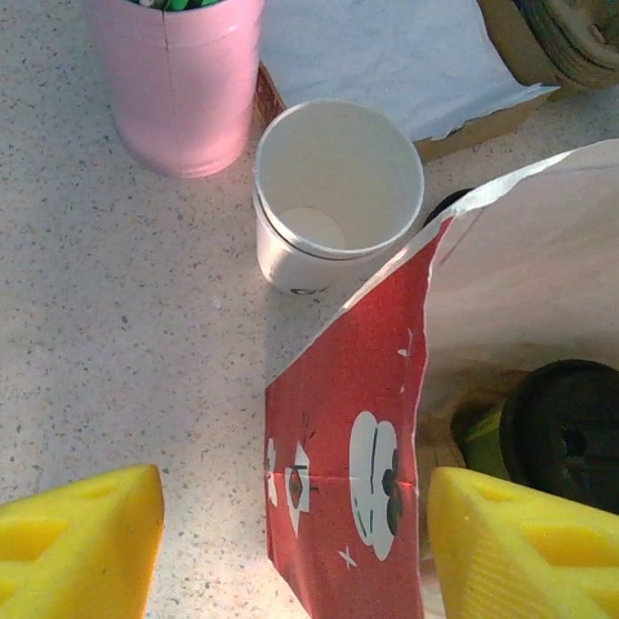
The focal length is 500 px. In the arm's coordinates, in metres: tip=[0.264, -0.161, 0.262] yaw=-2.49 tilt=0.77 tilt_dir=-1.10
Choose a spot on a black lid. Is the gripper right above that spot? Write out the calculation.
Black lid: at (587, 439)
Where the gripper would land: (230, 466)
Offset right in the picture ≈ 0.161 m
Offset up in the picture ≈ 0.015 m
Picture right, in the arm's axes = (cos(yaw), sin(yaw)) = (cos(-2.49), sin(-2.49)) = (-0.795, -0.606)
Picture up, in the arm's axes = (-sin(yaw), cos(yaw)) = (0.606, -0.795)
Move = offset right · picture right + offset up · picture up = 0.161 · (-0.795, -0.606) + 0.015 · (0.606, -0.795) = (-0.119, -0.109) m
Target = tip + move = (0.264, -0.161) + (-0.119, -0.109) = (0.145, -0.270) m
Distance to move = √((-0.119)² + (-0.109)²) = 0.161 m
Lined up (within 0.02 m)? 0.161 ≥ 0.02, so no
